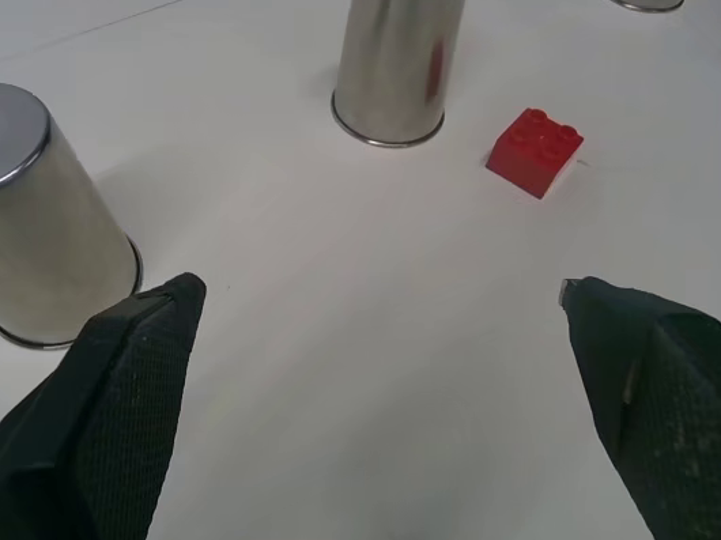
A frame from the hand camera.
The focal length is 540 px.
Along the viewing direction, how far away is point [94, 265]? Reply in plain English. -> Depth: 194 mm.
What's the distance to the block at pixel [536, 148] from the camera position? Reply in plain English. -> It's roughly 255 mm from the lens.
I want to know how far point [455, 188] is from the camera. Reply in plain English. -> It's roughly 259 mm from the lens.
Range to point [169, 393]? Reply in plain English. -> Estimated at 83 mm.
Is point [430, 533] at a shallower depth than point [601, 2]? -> yes
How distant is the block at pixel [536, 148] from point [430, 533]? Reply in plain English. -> Roughly 174 mm in a straight line.
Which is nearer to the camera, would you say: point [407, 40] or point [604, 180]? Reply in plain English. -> Closer: point [407, 40]
